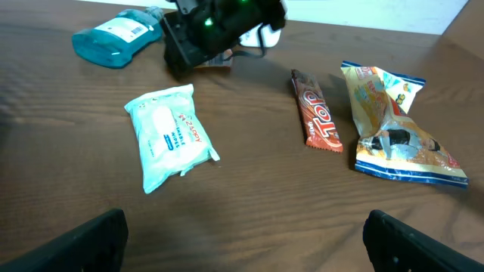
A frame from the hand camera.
Sliding the bottle located at [107, 44] straight sideways out of the frame, which way is the longer trip, left or right? Format: JSON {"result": "right"}
If the image were flipped top to bottom before planning, on which side, left or right, would the bottle located at [107, 44] appear? Format: JSON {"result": "left"}
